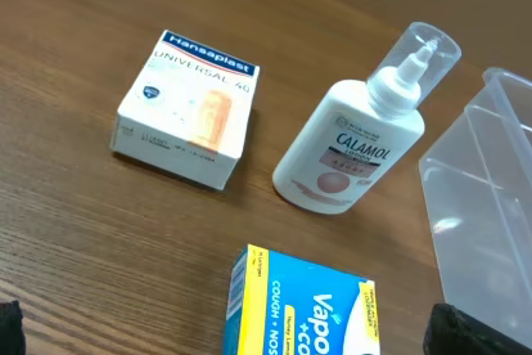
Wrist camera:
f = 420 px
Hit the Calamol bottle seen at (361, 130) sideways toward the farthest side edge of the frame. Which way is that, right or left?
A: left
B: right
Answer:
A
Which side of the Calamol bottle seen at (361, 130) is its near side to the gripper, right or left, as the camera sees it?
A: right
B: left
Answer:
B
Because of the white Hansaplast box seen at (184, 107), which side of the frame is the safe lane, right or left?
A: right
B: left
Answer:
A
